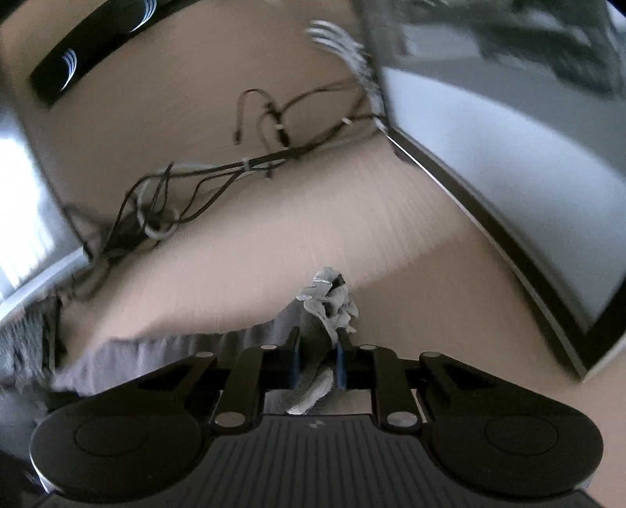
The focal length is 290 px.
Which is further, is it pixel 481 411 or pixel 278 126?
pixel 278 126

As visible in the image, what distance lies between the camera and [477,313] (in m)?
0.176

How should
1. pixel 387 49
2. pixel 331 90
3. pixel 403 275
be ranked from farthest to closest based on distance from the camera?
pixel 331 90 > pixel 387 49 > pixel 403 275

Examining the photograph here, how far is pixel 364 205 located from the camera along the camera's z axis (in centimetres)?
29.5

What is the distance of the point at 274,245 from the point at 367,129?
211mm

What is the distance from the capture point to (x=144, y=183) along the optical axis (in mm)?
359

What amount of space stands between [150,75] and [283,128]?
0.658 ft

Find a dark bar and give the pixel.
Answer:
[90, 47]

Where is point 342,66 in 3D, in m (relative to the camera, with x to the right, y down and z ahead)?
(0.031, -0.258, 0.315)

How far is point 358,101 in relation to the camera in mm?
343

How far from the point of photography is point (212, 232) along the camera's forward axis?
1.167ft

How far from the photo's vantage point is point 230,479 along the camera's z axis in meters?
0.039

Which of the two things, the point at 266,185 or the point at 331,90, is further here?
the point at 266,185

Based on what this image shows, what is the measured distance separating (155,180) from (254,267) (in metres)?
0.223

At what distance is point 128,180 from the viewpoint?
351 millimetres

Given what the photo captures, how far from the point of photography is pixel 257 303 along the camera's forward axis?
248 millimetres

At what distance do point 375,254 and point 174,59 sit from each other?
0.338 m

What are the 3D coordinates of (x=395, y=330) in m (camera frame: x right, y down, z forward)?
(0.052, 0.044, 0.191)
